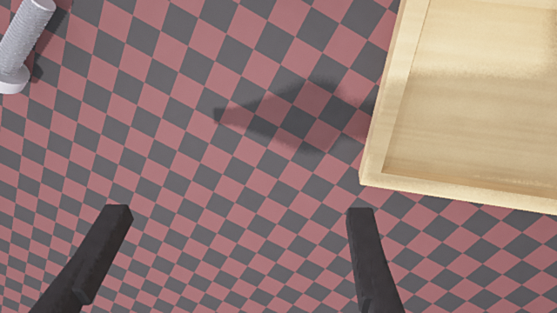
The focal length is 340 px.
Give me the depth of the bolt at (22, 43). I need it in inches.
5.3 in, roughly.

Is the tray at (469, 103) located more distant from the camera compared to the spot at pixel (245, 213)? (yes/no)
no

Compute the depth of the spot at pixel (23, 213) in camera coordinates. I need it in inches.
It's 7.9 in away.

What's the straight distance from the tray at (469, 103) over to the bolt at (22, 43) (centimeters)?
Just about 17.8 cm.

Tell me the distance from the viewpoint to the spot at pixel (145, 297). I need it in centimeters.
I'd estimate 22.1 cm.

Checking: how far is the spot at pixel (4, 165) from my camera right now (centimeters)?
18.4 cm, roughly.

